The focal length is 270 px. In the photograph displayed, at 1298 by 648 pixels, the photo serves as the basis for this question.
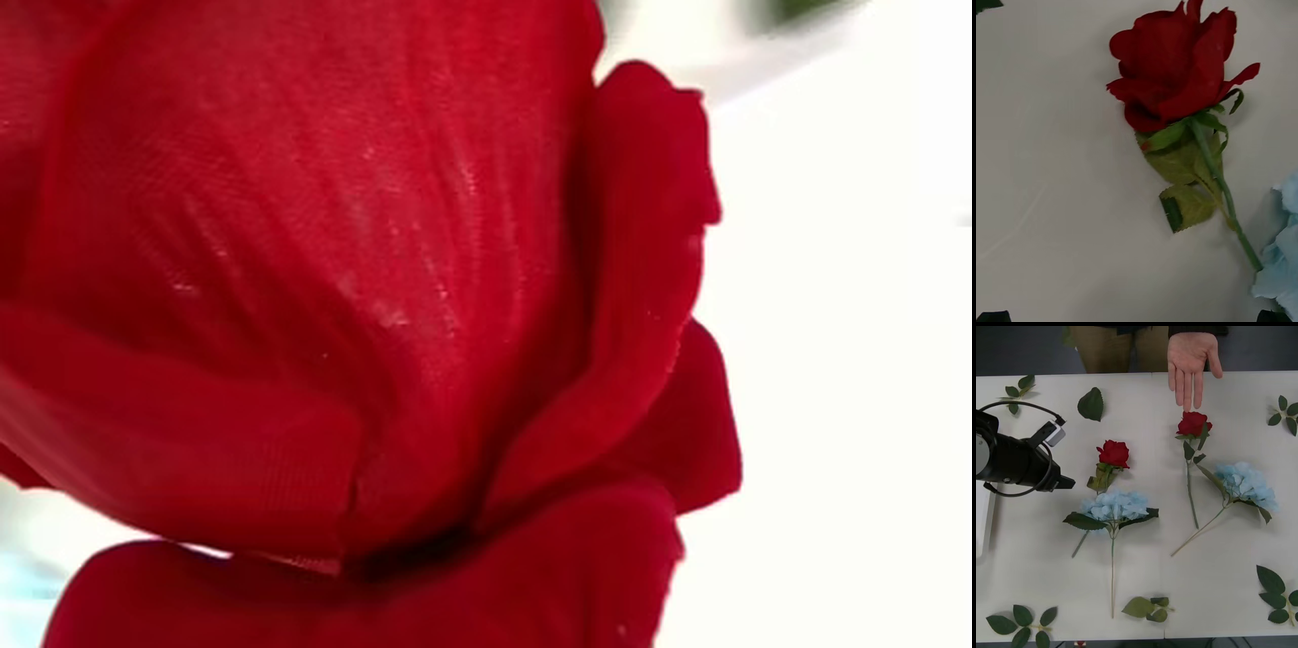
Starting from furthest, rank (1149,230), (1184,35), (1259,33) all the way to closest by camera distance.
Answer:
(1259,33), (1149,230), (1184,35)

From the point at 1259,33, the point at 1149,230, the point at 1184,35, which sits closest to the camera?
the point at 1184,35

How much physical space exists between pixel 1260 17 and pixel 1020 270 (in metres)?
0.272

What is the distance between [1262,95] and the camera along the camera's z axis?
0.227 meters

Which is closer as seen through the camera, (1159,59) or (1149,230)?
(1159,59)

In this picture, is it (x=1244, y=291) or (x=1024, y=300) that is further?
(x=1244, y=291)

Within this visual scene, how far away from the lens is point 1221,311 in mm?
187

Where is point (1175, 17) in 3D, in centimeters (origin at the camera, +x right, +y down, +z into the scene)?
(2.1, -7.9, 15.7)

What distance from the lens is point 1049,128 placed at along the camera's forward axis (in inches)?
7.46

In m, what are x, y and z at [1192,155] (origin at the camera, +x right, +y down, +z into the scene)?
(0.039, -0.003, 0.195)

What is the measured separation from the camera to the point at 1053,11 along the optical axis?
0.206m

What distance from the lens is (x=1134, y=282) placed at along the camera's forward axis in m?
0.180

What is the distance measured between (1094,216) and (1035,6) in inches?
6.19

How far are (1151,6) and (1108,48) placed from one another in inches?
2.06

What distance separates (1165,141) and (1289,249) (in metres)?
0.104

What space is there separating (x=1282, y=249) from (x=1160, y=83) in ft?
0.429

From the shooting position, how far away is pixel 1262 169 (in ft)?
0.702

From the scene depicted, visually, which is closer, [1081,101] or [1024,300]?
[1024,300]

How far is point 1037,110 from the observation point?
0.190 meters

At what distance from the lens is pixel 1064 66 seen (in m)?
0.200

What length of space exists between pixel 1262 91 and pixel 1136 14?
0.118 meters

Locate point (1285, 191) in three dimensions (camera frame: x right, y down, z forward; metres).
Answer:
(0.098, 0.021, 0.179)

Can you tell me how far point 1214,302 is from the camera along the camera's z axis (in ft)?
0.614
